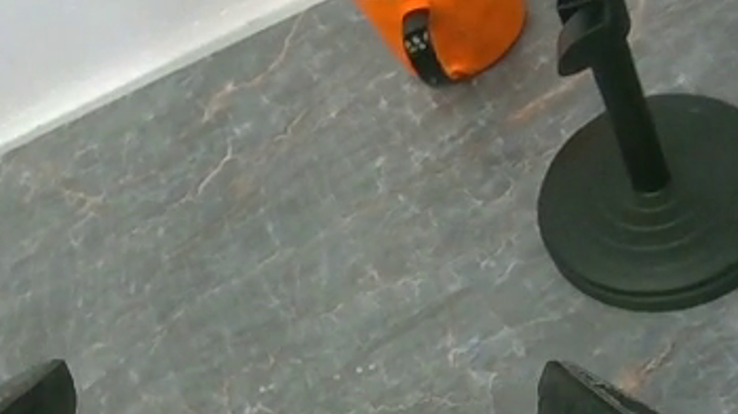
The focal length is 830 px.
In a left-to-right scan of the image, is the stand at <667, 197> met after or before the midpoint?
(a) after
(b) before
a
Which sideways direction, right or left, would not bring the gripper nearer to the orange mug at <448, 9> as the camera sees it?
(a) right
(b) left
b
